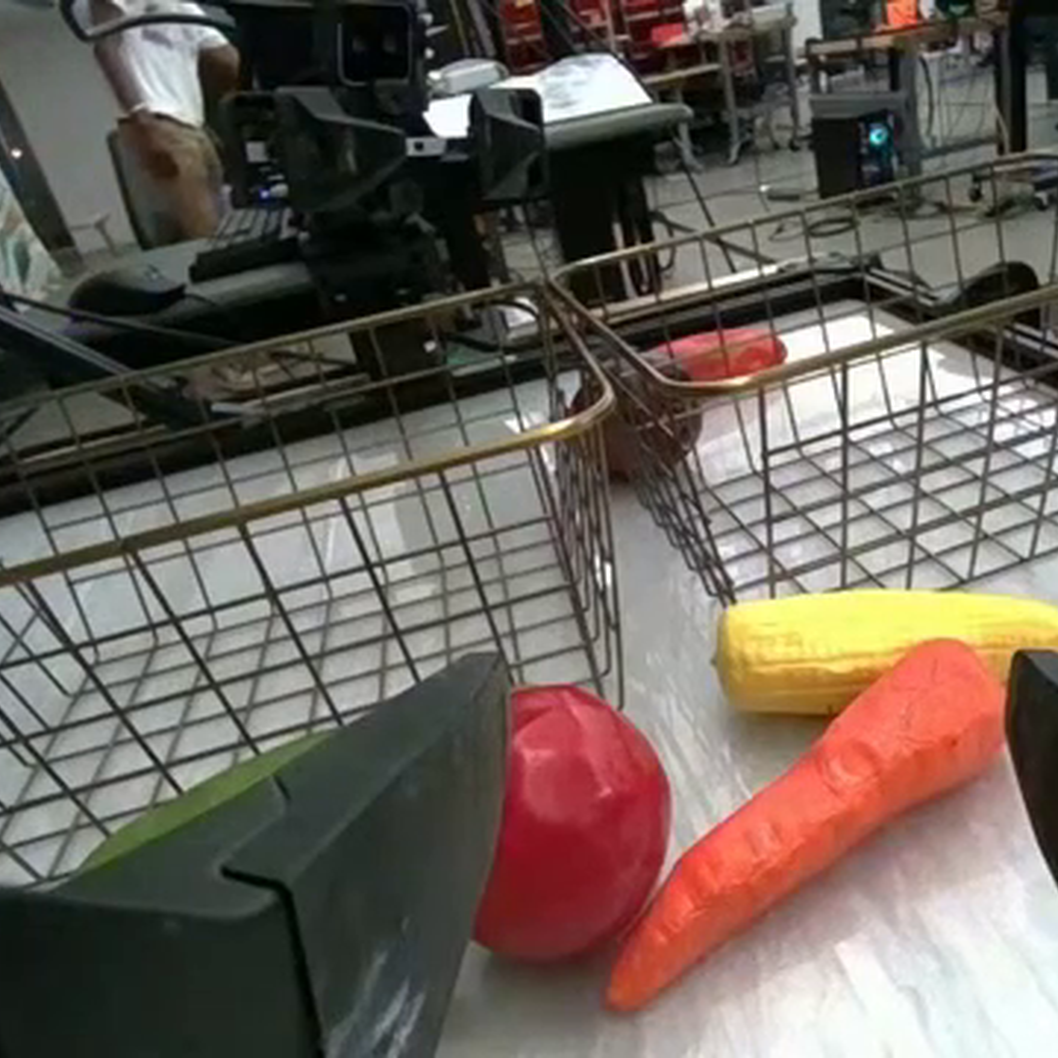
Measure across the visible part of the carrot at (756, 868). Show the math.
Actual size ≈ 14.7 cm
Endpoints: (606, 994), (992, 672)
Apparent size = √((992 − 606)² + (994 − 672)²) = 503 px
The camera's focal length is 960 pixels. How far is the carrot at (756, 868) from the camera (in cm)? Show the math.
Depth = focal length × actual size ÷ apparent size = 960 × 14.7 ÷ 503 = 28.1 cm
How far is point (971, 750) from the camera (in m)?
0.280
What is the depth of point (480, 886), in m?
0.095
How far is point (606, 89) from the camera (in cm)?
138.2
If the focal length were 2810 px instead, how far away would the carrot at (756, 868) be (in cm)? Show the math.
Depth = focal length × actual size ÷ apparent size = 2810 × 14.7 ÷ 503 = 82.1 cm
